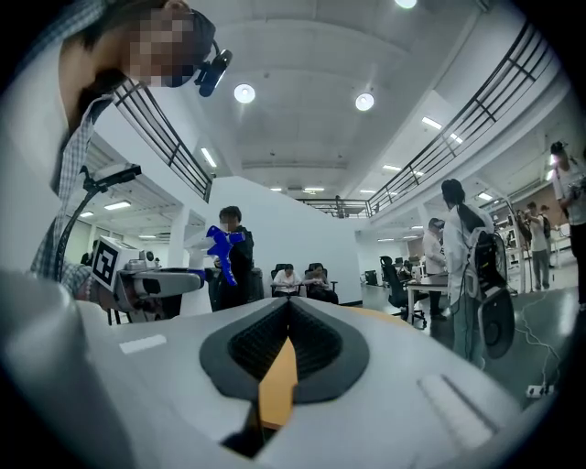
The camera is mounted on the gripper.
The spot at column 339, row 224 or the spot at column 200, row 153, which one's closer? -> the spot at column 339, row 224
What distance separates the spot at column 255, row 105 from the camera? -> ~2.93 metres
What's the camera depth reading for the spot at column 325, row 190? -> ~6.83 metres
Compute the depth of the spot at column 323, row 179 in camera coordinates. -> ~6.20 metres
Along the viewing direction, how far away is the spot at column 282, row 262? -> ~2.76 metres
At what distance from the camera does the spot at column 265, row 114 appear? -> ~3.24 metres
